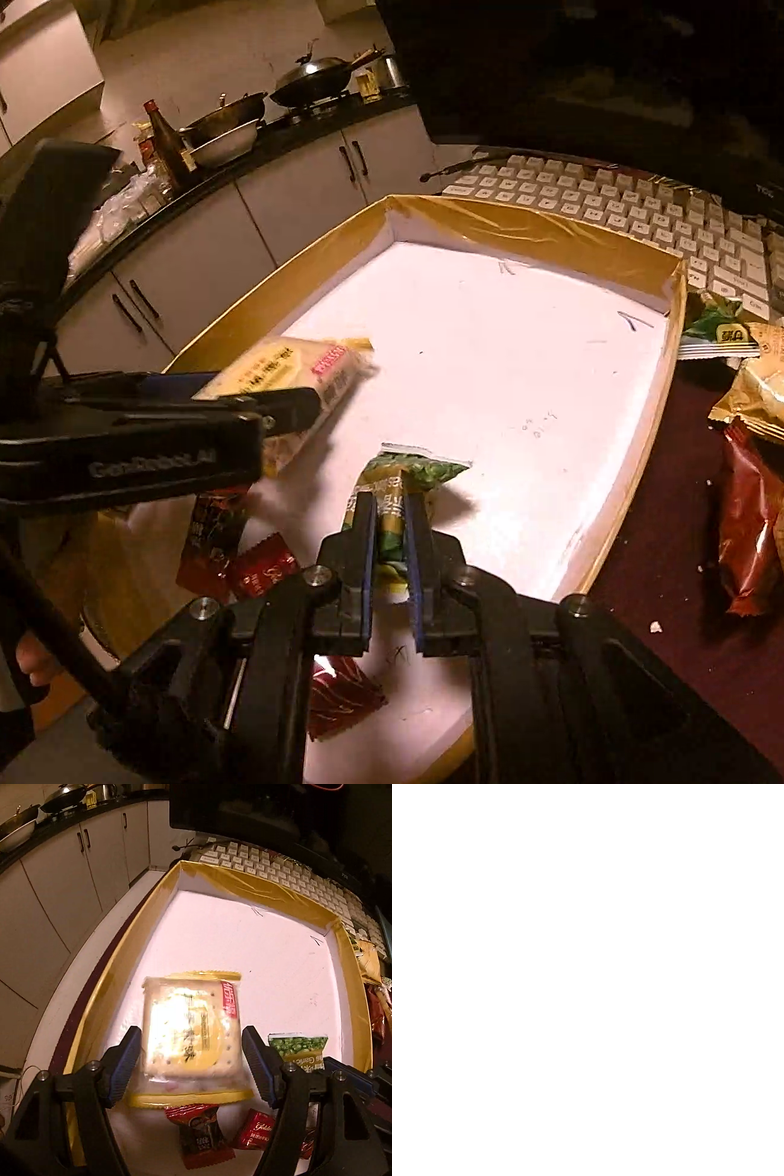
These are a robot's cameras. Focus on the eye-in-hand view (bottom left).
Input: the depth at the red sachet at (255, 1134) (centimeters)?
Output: about 9.2 centimeters
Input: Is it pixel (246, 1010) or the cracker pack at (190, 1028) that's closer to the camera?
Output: the cracker pack at (190, 1028)
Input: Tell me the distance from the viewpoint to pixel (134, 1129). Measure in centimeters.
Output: about 9.5 centimeters
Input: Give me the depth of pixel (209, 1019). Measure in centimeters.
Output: about 12.4 centimeters
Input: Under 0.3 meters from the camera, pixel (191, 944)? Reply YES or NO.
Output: YES
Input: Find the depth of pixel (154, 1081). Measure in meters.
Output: about 0.106 meters
